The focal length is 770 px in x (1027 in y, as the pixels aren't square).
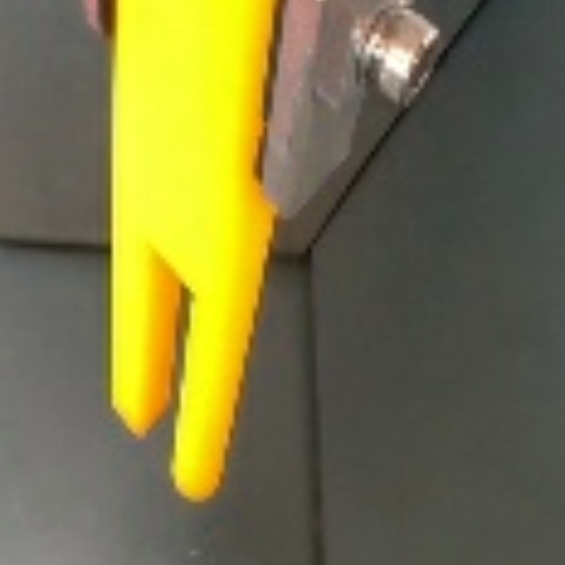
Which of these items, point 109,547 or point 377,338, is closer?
point 109,547

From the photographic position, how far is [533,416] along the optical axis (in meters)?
0.285

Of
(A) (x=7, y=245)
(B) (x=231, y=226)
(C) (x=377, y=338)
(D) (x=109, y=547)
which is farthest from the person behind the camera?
(A) (x=7, y=245)

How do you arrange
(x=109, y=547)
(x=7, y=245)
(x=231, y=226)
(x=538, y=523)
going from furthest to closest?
(x=7, y=245)
(x=109, y=547)
(x=538, y=523)
(x=231, y=226)

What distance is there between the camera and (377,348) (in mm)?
337

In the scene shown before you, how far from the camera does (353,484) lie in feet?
1.055

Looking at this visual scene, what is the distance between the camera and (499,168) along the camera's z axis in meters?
0.328

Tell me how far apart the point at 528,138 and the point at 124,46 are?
0.719 ft

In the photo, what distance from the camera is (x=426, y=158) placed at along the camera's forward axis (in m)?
0.354

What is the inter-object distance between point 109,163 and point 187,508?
128 millimetres

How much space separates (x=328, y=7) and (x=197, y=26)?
3.3 cm

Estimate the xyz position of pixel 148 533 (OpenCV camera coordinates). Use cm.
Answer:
(-5.7, 7.9, 32.1)

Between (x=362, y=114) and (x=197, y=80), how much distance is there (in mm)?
241

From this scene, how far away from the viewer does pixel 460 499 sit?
0.956 feet

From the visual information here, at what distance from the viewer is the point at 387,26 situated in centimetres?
10.7

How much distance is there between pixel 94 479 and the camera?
0.328 m

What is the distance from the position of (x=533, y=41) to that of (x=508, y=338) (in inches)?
3.99

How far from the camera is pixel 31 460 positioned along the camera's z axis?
0.327 meters

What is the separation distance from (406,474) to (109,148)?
17.4 centimetres

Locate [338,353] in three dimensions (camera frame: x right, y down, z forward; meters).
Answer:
(0.024, 0.023, 0.349)

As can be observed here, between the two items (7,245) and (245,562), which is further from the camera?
(7,245)

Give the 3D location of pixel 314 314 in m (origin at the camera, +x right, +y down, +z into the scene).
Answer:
(0.014, 0.011, 0.378)

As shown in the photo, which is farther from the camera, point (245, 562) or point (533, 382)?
point (245, 562)
